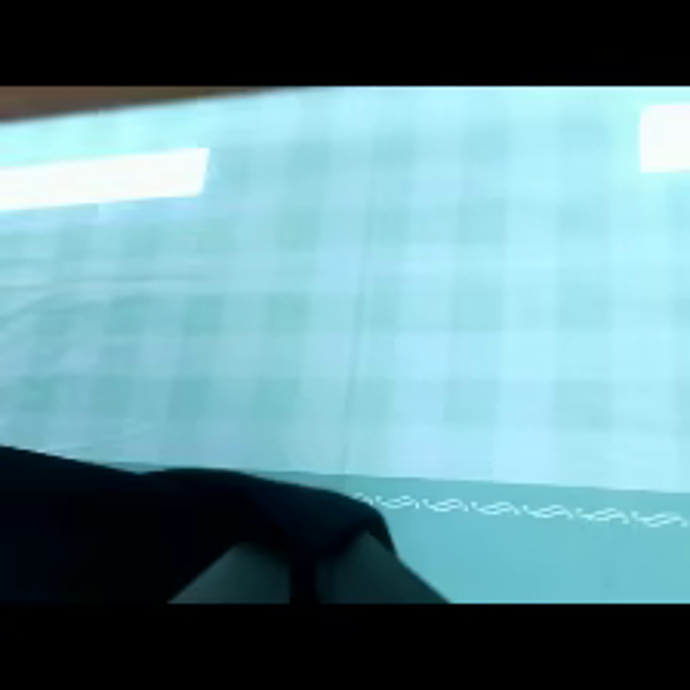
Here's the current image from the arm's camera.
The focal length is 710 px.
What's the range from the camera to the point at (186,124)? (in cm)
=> 71.9
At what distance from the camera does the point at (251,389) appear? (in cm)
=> 60.7
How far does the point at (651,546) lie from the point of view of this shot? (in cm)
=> 48.3
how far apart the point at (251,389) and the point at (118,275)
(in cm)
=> 18.9
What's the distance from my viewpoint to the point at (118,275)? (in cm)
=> 68.4
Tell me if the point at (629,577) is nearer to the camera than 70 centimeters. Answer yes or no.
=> Yes
